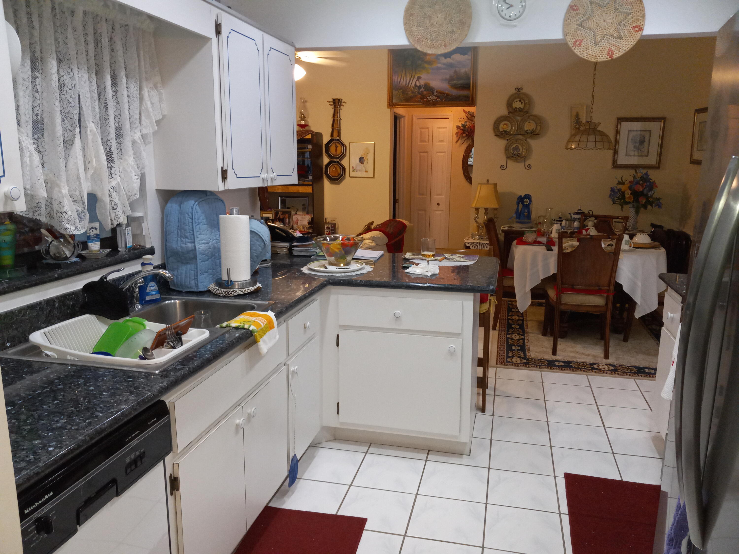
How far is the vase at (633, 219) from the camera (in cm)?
607.0
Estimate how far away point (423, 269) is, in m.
3.012
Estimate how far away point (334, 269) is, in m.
3.120
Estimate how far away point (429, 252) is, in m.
3.027
